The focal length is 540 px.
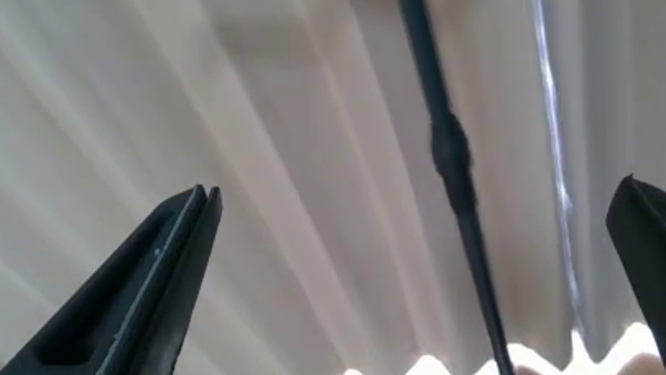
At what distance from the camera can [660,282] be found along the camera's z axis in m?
0.126

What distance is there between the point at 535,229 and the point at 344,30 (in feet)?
1.478

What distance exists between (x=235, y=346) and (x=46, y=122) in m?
0.563

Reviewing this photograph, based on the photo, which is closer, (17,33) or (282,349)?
(17,33)

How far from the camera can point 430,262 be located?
0.877 m

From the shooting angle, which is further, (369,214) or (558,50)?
(369,214)

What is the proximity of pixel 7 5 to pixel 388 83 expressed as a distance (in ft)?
1.510

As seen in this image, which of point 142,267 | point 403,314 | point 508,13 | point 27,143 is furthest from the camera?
point 403,314

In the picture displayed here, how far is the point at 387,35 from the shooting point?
2.158 feet

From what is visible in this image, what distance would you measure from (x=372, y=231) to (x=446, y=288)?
0.178 meters

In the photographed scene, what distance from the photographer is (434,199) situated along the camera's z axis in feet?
2.674

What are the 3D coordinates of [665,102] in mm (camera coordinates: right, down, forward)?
(449, -115, 696)

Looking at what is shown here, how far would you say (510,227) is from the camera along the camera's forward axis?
868 mm

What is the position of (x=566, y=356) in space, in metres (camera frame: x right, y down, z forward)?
(0.476, 0.342, 1.036)

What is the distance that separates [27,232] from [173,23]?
48.1cm

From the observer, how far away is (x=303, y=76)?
0.713 m

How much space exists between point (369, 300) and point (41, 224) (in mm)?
565

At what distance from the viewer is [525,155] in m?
0.760

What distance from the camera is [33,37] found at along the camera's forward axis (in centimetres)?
69.5

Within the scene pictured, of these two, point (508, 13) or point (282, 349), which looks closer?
point (508, 13)

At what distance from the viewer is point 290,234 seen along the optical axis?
0.904 m

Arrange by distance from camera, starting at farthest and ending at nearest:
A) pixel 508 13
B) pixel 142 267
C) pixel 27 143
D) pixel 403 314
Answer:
pixel 403 314 → pixel 27 143 → pixel 508 13 → pixel 142 267

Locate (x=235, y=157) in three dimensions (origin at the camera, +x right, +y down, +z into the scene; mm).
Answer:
(-142, -45, 816)
